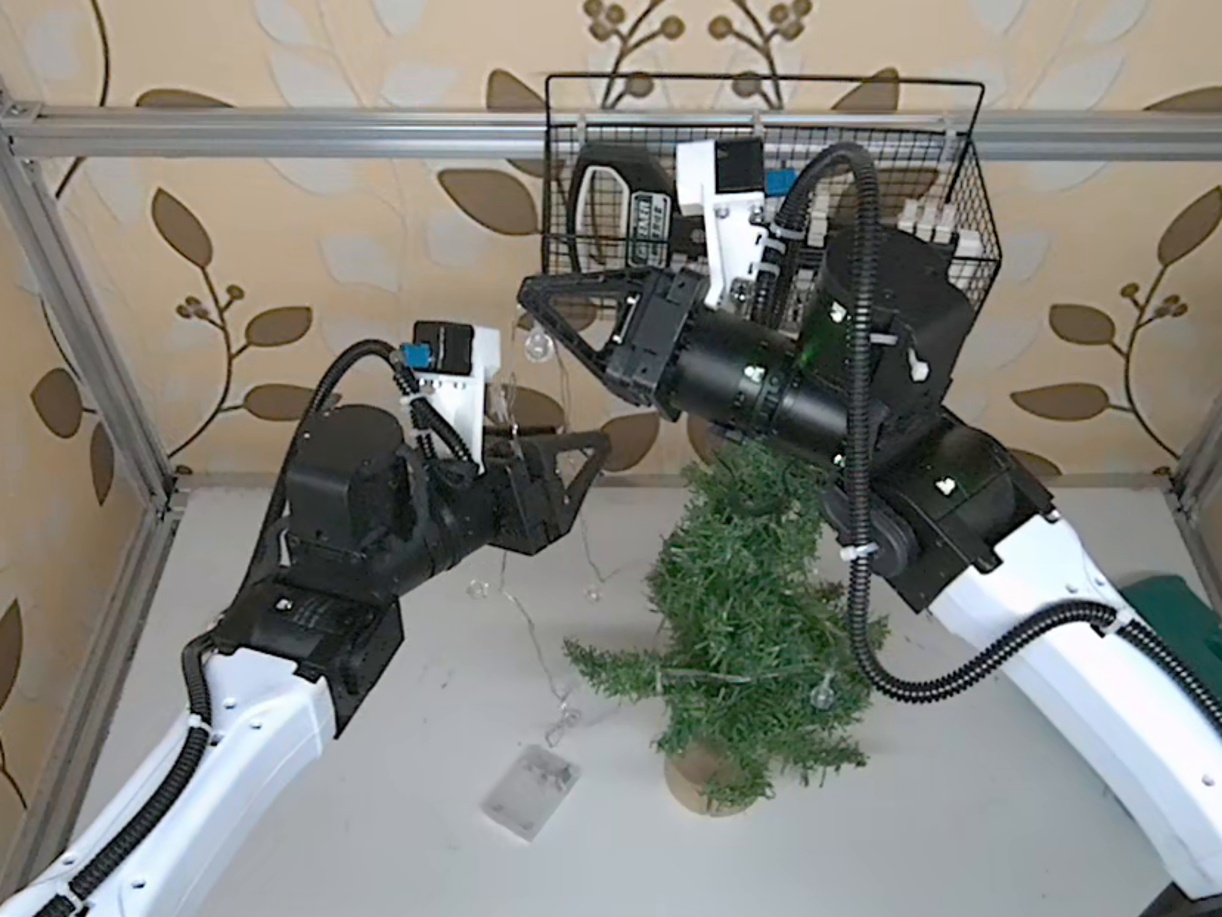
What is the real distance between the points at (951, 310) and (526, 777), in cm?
63.1
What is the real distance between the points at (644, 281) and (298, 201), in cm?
57.2
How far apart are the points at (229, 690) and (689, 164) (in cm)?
35.8
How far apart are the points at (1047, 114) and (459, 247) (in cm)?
53.0
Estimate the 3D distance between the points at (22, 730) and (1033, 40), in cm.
105.1
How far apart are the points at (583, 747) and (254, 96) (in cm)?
64.2
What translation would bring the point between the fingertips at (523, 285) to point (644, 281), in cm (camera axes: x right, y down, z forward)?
6.6, 0.7, -3.3
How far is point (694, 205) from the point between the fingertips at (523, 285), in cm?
10.3
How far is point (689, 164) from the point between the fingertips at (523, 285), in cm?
11.0
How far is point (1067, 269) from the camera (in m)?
1.052
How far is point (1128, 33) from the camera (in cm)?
88.5
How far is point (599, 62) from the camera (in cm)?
91.0
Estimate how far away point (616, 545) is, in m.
0.873
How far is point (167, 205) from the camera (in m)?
1.012
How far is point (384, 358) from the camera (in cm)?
67.4
